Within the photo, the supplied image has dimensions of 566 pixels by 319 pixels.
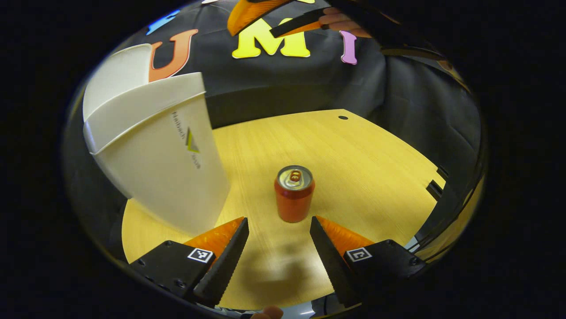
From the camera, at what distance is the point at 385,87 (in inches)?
25.89

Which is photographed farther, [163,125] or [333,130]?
[333,130]

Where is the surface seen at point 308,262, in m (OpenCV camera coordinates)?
(0.043, 0.183, 0.176)

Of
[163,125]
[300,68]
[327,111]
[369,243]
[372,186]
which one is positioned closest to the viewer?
[369,243]

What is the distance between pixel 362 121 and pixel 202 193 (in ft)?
2.504

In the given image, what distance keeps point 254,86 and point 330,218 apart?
1.886ft

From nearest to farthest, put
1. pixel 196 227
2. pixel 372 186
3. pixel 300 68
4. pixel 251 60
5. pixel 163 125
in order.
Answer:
pixel 163 125 < pixel 196 227 < pixel 372 186 < pixel 251 60 < pixel 300 68

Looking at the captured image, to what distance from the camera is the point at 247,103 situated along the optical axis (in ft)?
1.758

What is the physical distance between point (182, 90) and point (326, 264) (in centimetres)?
25.6

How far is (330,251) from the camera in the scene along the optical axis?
8.0 cm

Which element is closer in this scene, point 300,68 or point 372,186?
point 372,186

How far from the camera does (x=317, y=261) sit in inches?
6.91

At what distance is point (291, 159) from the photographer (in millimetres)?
395

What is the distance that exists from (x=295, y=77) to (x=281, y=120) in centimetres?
24.2

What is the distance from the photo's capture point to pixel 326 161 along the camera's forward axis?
1.248 feet

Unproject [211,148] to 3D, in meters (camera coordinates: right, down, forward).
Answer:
(-0.124, -0.031, 0.226)

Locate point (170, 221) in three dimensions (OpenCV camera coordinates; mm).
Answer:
(-155, 91, 134)

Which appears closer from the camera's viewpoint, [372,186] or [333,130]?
[372,186]

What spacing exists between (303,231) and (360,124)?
61.7cm

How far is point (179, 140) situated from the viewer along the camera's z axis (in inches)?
5.59

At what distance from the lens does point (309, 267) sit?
168 millimetres

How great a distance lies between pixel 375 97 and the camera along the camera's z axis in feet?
2.374

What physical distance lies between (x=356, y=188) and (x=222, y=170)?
304 mm
